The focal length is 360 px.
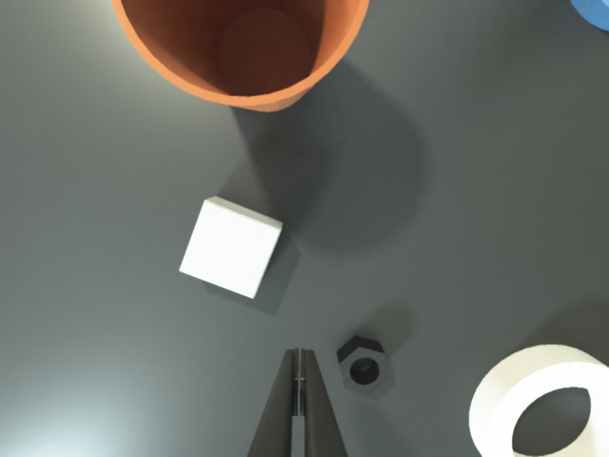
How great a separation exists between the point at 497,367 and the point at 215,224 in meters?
0.226

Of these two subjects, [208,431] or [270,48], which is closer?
[270,48]

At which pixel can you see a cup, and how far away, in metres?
(243, 45), 0.218 metres

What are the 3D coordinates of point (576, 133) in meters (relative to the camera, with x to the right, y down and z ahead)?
(0.180, -0.063, 0.236)

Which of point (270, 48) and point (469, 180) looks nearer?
point (270, 48)

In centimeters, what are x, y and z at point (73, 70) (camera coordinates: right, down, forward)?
(-14.3, -9.8, 22.2)

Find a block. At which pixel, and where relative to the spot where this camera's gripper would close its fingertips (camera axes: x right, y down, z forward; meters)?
(230, 246), offset (-0.042, -0.050, 0.054)

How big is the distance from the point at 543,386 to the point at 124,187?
31.0 cm

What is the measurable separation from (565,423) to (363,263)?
20.4 centimetres

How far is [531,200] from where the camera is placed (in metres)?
0.243

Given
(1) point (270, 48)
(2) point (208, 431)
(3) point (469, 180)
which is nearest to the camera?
(1) point (270, 48)

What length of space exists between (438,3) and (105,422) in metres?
0.366

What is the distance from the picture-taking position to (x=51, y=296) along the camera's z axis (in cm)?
24.6

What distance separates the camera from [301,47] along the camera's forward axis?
0.219m

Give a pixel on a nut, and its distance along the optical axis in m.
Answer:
(368, 375), 0.254 m

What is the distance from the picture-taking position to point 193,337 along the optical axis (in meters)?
0.254

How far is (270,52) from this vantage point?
0.219 metres

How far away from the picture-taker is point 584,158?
0.239 m

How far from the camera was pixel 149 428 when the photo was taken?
0.265 m

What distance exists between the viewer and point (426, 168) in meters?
0.238
